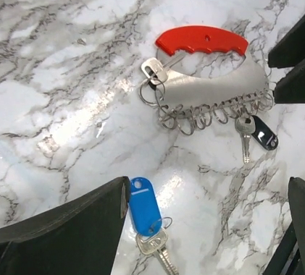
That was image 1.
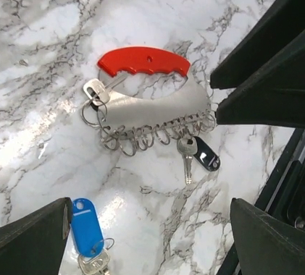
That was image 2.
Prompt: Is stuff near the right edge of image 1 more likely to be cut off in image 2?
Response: no

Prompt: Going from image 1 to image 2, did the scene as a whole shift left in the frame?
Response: yes

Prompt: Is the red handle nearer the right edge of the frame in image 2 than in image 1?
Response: no

